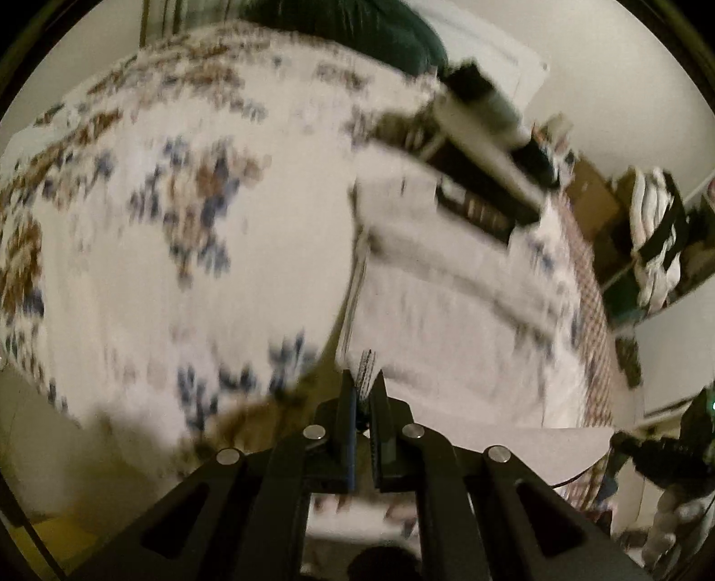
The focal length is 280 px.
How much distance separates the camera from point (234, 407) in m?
0.223

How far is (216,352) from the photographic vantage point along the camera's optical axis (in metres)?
0.238

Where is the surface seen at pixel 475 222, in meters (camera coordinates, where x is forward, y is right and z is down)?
(0.441, 0.205, -0.120)

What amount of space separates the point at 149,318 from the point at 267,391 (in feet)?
0.479

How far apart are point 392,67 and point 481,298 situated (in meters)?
1.061

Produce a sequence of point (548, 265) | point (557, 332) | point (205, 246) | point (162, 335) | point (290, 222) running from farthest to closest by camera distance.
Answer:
point (548, 265) > point (557, 332) > point (290, 222) > point (205, 246) > point (162, 335)

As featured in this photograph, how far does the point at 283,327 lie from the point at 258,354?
0.124 feet

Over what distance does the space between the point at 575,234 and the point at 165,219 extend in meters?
0.971

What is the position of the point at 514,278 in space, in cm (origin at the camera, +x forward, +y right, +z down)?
(39.8, 25.5, -2.2)

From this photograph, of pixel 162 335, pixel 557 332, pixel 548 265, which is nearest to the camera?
pixel 162 335

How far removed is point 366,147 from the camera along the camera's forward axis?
457mm

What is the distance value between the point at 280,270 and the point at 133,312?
173mm

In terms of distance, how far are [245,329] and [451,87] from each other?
49.3 centimetres

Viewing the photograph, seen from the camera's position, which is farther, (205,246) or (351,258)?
(351,258)

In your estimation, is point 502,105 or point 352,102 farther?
point 352,102

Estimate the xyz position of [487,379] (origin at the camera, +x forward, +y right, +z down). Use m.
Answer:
(0.309, 0.165, 0.111)

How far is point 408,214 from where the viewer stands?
0.387 metres

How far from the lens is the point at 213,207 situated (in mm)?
296

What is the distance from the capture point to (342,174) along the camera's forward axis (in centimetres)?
39.6

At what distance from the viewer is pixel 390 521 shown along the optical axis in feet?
0.702

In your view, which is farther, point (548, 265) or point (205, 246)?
point (548, 265)

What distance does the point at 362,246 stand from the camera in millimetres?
336

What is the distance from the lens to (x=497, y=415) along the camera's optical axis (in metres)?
0.291
